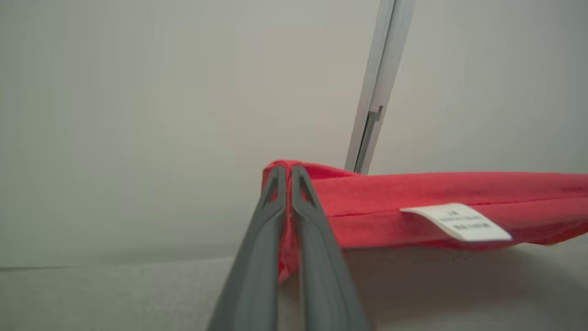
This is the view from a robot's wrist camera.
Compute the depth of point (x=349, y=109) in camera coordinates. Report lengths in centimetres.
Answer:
49.0
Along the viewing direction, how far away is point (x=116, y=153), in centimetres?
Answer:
45.4
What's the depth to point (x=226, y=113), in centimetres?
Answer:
45.6
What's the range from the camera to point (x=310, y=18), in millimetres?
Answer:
410
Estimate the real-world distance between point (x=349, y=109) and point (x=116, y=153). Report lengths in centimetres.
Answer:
49.5
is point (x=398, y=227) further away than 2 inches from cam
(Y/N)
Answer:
Y
